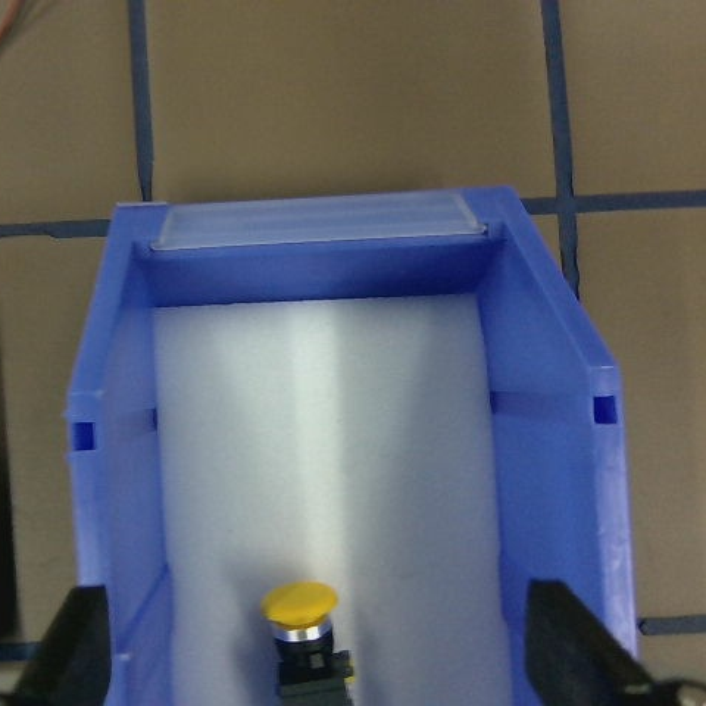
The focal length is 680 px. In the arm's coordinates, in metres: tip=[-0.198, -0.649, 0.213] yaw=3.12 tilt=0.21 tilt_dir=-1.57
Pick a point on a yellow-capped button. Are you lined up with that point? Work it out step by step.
Yellow-capped button: pixel (297, 606)
Going straight down, the gripper lands at: (293, 505)
Error right in the image ~ 0.000 m
Error up in the image ~ -0.048 m
Image right, in the arm's axes = (cos(yaw), sin(yaw)) = (cos(3.12), sin(3.12)) = (-1.000, 0.022)
Image up, in the arm's axes = (-sin(yaw), cos(yaw)) = (-0.022, -1.000)
Move = error right * image right + error up * image up = 0.000 * (-1.000, 0.022) + (-0.048) * (-0.022, -1.000) = (0.001, 0.048) m
New position = tip + move = (-0.198, -0.649) + (0.001, 0.048) = (-0.197, -0.601) m
Distance to move = sqrt(0.001**2 + 0.048**2) = 0.048 m
Lined up (within 0.02 m)? 0.048 >= 0.02, so no
